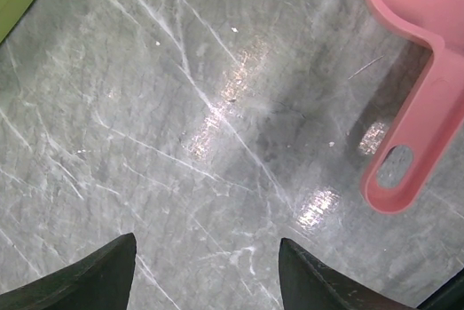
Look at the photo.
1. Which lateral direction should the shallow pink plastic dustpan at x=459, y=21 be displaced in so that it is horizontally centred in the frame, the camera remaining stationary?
Left
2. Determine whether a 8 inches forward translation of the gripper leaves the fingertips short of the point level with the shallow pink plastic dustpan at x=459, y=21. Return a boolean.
False
